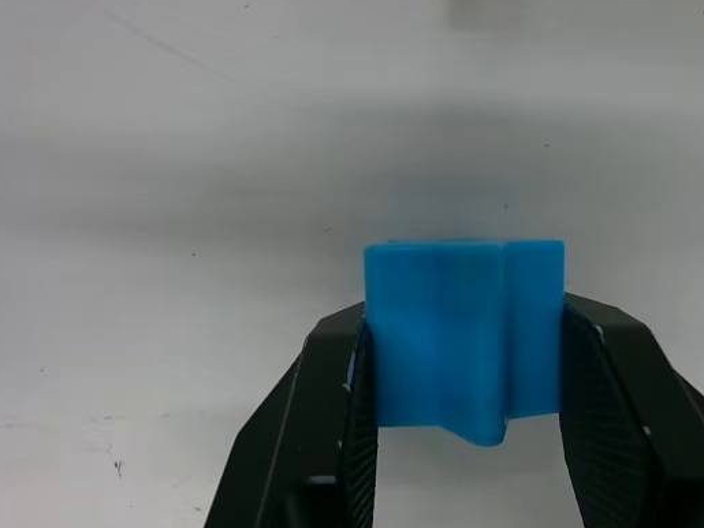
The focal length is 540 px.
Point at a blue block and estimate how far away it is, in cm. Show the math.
Location: (465, 346)
Opposite edges: (463, 241), (466, 439)
Size in pixels = √((466 - 463)² + (439 - 241)²) = 198 px
Real size ≈ 2.9 cm
Distance = focal length × real size / size in pixels = 540 × 2.9 / 198 = 7.9 cm
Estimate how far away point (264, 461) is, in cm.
6.2
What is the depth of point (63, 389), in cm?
9.9
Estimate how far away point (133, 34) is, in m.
0.092
